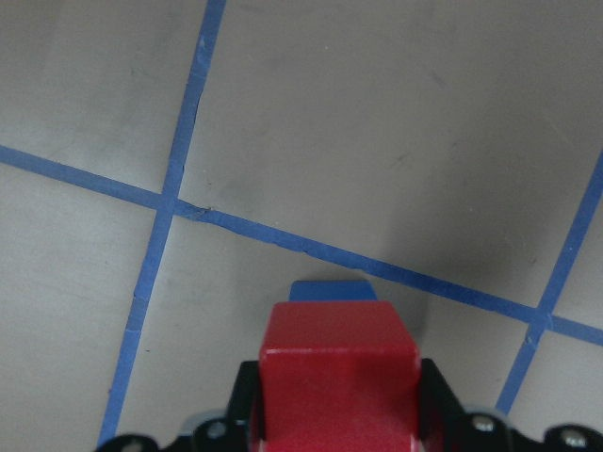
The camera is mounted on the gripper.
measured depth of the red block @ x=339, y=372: 138 millimetres
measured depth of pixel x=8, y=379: 285 millimetres
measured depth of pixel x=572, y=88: 245 millimetres
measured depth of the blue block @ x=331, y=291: 248 millimetres
